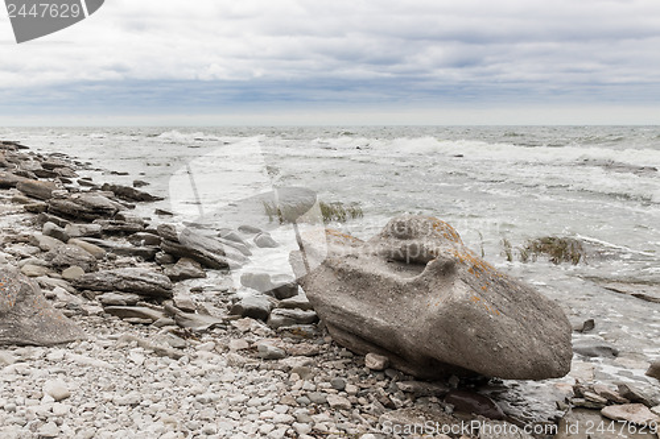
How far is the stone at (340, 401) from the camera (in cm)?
482.8
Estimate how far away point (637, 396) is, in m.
5.133
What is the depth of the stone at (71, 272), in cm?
752.3
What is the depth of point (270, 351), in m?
5.746
